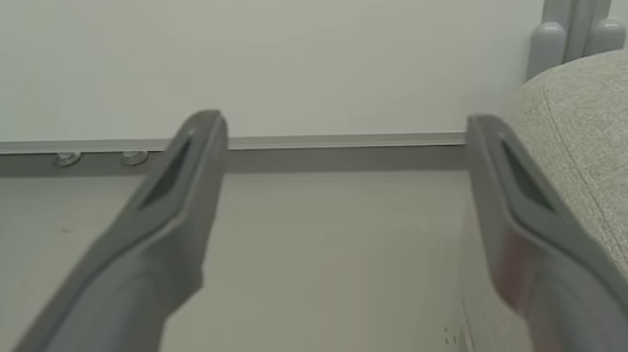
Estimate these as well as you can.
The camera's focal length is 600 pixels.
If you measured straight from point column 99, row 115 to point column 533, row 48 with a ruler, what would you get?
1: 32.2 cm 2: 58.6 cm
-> 2
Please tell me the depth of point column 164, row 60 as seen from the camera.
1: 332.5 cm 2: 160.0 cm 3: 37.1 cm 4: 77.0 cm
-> 4
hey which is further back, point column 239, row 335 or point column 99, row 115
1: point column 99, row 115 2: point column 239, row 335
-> 1
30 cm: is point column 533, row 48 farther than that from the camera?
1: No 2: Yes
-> 2
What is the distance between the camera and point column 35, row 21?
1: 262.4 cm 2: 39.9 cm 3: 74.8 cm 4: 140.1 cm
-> 3
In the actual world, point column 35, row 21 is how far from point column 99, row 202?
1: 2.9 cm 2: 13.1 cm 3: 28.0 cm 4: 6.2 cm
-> 3
